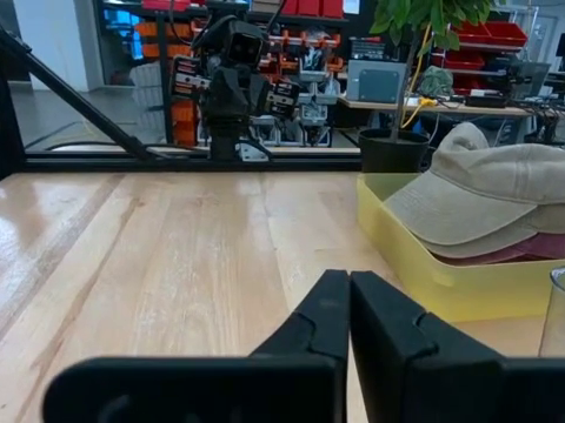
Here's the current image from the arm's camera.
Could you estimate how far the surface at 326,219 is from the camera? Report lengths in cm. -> It's about 55.5 cm away.
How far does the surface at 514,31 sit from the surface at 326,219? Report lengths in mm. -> Estimated: 4122 mm.
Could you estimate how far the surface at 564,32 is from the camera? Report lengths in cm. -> Roughly 424.1 cm.
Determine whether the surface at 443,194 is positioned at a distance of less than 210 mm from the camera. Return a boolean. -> False
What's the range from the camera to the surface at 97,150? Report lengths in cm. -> Maybe 76.4 cm.
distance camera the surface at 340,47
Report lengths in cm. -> The depth is 250.6 cm.
